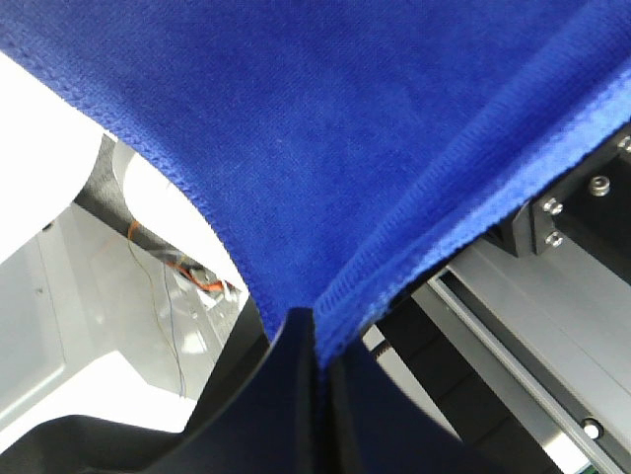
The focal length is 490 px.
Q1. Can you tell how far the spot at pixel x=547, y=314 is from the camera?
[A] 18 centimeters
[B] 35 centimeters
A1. [B]

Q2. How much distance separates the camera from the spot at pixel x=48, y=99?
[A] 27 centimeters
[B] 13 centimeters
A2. [B]

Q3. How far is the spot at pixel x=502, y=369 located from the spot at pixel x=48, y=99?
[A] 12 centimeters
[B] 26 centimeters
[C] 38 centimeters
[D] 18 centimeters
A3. [C]

